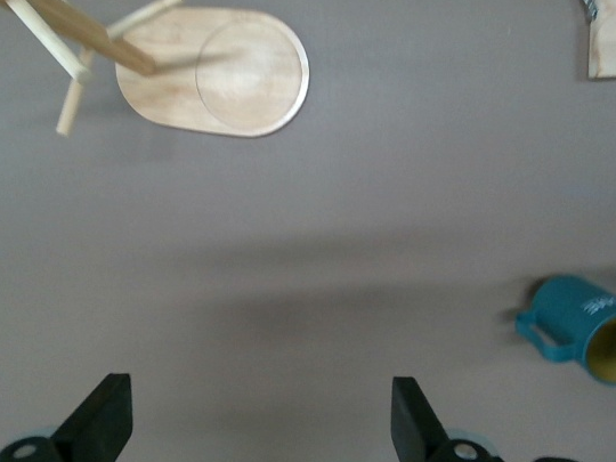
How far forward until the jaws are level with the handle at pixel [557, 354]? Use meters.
0.261
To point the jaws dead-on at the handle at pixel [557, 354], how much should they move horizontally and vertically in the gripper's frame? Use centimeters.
27.2 to the right; 9.7 down
